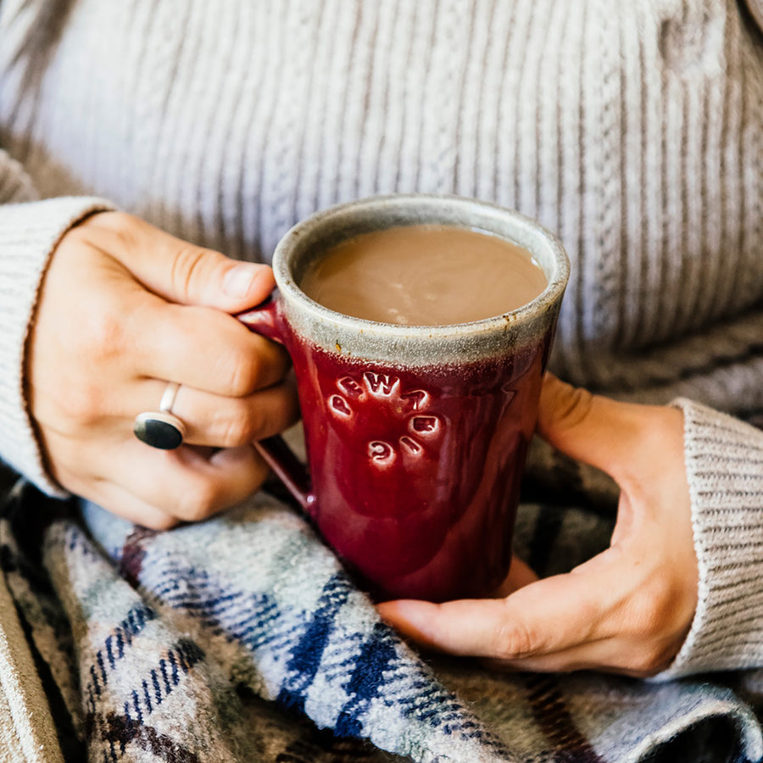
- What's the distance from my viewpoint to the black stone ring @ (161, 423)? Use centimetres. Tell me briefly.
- Estimated at 35.9 centimetres.
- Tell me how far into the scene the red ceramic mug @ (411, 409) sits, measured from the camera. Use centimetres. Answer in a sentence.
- The red ceramic mug @ (411, 409) sits about 32.0 centimetres away.
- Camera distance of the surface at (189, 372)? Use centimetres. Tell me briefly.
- Around 35.5 centimetres.
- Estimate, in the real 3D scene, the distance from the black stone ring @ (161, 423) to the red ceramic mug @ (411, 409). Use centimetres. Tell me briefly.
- Looks like 8.7 centimetres.
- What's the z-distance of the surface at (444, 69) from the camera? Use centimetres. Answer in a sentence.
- It's roughly 43.5 centimetres from the lens.
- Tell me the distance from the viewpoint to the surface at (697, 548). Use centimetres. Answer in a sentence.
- That's 36.3 centimetres.
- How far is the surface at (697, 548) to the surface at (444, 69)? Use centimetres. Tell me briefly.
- Around 20.2 centimetres.
